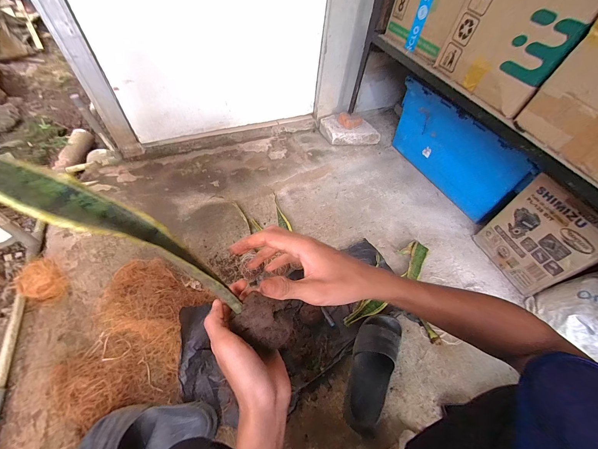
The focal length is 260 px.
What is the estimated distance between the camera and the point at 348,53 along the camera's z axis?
110.6cm

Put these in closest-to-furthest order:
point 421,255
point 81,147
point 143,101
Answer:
point 421,255, point 143,101, point 81,147

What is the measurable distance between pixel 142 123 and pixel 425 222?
1173mm

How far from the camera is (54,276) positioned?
2.318ft

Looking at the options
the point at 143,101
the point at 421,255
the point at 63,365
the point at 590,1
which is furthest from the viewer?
the point at 143,101

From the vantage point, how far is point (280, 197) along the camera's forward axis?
1013mm

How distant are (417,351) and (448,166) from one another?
2.412 ft

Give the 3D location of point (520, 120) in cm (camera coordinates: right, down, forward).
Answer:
(56.6, -26.6, 64.8)

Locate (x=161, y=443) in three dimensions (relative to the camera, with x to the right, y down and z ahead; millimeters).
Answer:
(-296, 471, 551)

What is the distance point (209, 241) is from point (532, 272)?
1.01 metres

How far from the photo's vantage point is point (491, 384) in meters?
0.63

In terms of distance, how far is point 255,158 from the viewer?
116.1cm

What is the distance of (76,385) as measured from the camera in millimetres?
572

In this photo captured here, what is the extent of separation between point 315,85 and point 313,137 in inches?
9.03

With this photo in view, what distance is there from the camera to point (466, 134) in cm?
88.1

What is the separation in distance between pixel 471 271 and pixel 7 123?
2.02 meters

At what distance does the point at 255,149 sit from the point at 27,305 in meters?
0.93

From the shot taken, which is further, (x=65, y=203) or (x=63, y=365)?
(x=63, y=365)

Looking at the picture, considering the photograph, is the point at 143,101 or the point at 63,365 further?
the point at 143,101

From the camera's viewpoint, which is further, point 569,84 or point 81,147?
point 81,147

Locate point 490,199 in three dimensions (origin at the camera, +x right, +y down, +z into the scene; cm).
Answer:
(69.7, -9.3, 92.4)

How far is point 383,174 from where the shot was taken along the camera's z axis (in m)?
1.14

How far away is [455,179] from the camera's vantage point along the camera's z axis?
3.408 ft
